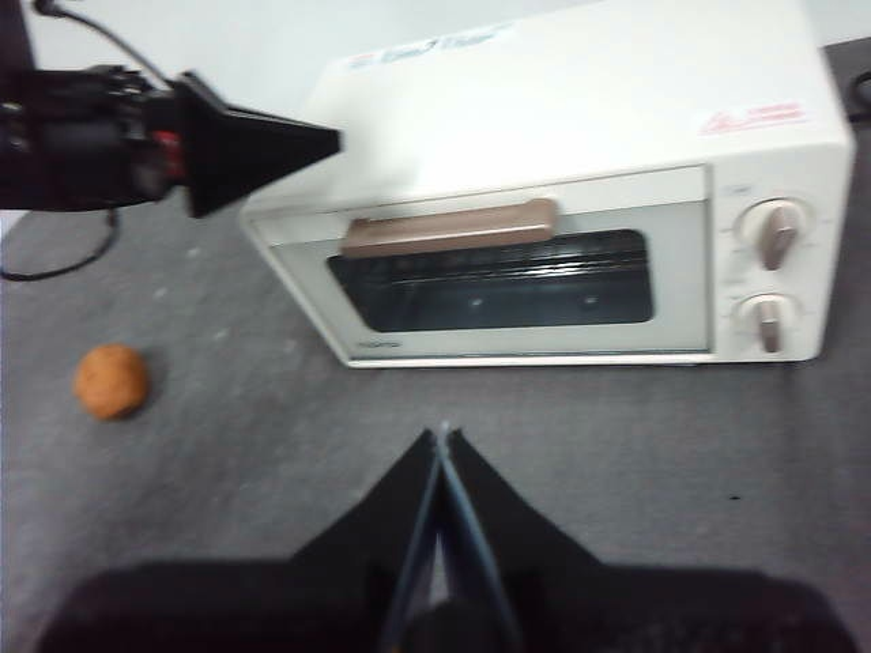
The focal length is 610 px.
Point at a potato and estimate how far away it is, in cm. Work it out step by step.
Position in the image: (113, 380)
Edges: (93, 350), (131, 412)
Span in pixels = √((131 − 93)² + (412 − 350)²) = 73 px
Physical span ≈ 7.3 cm
Depth = focal length × physical span ÷ span in pixels = 610 × 7.3 ÷ 73 = 61.0 cm
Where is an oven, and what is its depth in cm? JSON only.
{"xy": [545, 203], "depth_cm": 35.2}
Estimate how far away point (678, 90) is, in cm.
35.8
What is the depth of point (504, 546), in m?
0.084
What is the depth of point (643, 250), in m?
0.377
